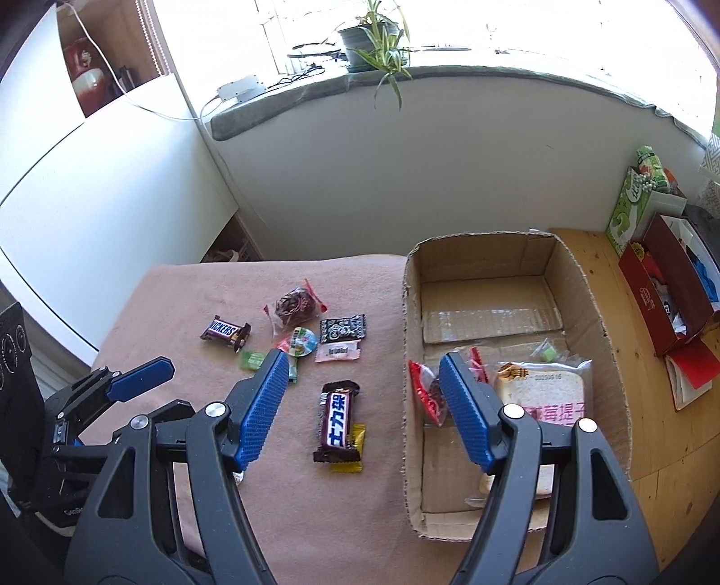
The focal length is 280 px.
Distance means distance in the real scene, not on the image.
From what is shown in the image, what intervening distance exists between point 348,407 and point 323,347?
8.1 cm

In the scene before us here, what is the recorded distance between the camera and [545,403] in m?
0.161

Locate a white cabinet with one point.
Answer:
[90,202]

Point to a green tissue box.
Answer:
(630, 207)

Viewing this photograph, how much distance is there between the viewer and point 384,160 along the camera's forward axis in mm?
628

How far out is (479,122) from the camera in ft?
1.636

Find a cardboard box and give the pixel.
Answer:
(603, 341)

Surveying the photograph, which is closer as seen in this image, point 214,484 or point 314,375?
point 214,484

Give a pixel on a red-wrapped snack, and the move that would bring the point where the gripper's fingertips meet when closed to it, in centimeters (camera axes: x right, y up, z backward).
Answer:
[428, 391], offset (4.9, -4.5, -6.6)

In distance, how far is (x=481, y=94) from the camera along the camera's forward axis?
0.447 meters

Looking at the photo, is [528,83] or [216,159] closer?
[528,83]

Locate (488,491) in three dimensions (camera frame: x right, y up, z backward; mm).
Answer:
(90, -147, -141)

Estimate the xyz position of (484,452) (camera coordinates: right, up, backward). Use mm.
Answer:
(35, -48, -63)

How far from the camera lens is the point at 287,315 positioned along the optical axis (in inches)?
11.87

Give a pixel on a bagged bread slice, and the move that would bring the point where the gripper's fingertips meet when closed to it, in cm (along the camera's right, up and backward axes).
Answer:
(546, 396), offset (13.9, -4.9, -3.4)

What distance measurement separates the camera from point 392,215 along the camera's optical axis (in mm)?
753

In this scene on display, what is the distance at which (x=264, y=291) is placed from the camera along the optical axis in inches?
14.53

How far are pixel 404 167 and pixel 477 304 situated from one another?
46.9cm

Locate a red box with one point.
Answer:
(665, 293)

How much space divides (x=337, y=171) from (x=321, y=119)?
0.488 feet

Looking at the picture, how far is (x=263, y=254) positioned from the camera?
39.05 inches

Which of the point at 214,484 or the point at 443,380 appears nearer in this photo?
the point at 214,484

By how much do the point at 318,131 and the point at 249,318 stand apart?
1.594ft
